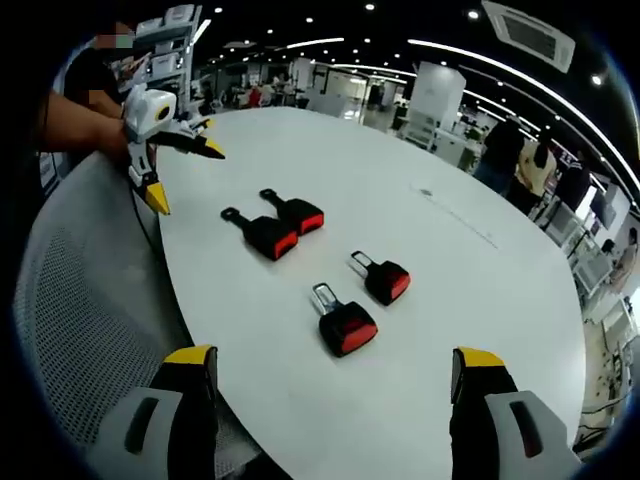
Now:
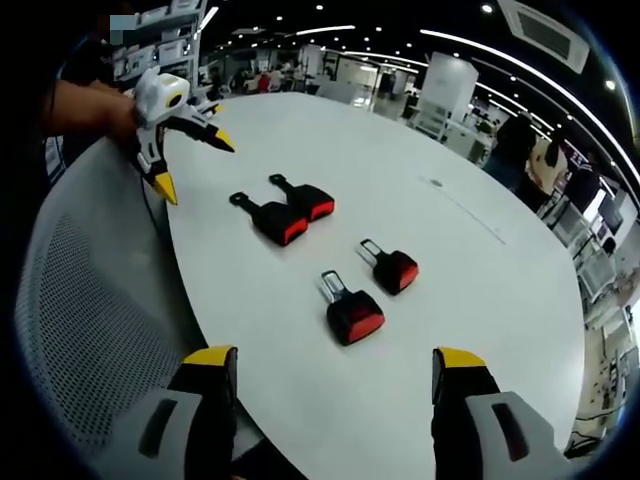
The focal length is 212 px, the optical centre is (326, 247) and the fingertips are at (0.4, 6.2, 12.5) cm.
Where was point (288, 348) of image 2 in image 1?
[281, 361]
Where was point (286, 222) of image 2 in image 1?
[277, 236]
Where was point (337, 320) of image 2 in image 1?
[329, 332]
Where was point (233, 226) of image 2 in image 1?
[224, 241]
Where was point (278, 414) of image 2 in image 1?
[273, 425]
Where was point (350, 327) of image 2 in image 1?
[342, 339]
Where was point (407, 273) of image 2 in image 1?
[399, 282]
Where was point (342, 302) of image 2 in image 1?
[334, 314]
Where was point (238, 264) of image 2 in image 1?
[230, 278]
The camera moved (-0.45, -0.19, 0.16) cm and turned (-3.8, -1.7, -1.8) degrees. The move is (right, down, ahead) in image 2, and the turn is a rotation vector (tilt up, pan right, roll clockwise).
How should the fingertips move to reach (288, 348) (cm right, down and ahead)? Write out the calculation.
Match in image 1: (281, 361)
Lens distortion: too large to triangulate
Estimated depth ≈ 20.2 cm
Right of the camera ≈ -4.0 cm
Down from the camera ≈ 10.6 cm
From the fingertips = (right, down, depth) - fingertips = (-4.0, 10.6, 20.2) - (0.4, 6.2, 12.5) = (-4.4, 4.4, 7.7) cm
Between the fingers? no
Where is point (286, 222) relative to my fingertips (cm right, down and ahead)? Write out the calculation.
Match in image 1: (277, 236)
Lens distortion: small
Without the rotation = (277, 236) rotated by (3.8, 1.7, 1.8) degrees = (284, 221)
Disparity in x = 284 - 286 = -2 px, too small to triangulate
Estimated depth ≈ 28.1 cm
Right of the camera ≈ -5.5 cm
Down from the camera ≈ -3.3 cm
From the fingertips = (right, down, depth) - fingertips = (-5.5, -3.3, 28.1) - (0.4, 6.2, 12.5) = (-5.9, -9.5, 15.6) cm
Between the fingers? no
